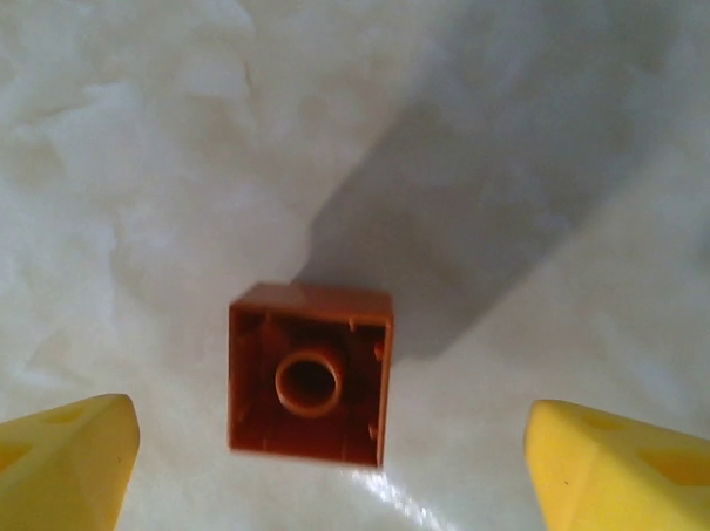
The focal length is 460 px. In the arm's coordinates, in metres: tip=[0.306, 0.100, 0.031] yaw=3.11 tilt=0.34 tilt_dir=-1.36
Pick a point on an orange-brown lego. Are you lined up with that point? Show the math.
Orange-brown lego: pixel (310, 373)
Spot straight below the gripper: (330, 421)
Offset right in the image ≈ -0.005 m
Offset up in the image ≈ 0.009 m
Image right, in the arm's axes = (cos(yaw), sin(yaw)) = (cos(3.11), sin(3.11)) = (-1.000, 0.032)
Image up, in the arm's axes = (-sin(yaw), cos(yaw)) = (-0.032, -1.000)
Move = offset right × image right + offset up × image up = -0.005 × (-1.000, 0.032) + 0.009 × (-0.032, -1.000) = (0.005, -0.009) m
New position = tip + move = (0.306, 0.100) + (0.005, -0.009) = (0.311, 0.091) m
Length of the move = √(0.005² + (-0.009)²) = 0.010 m
Lined up (within 0.02 m)? 0.010 < 0.02, so yes
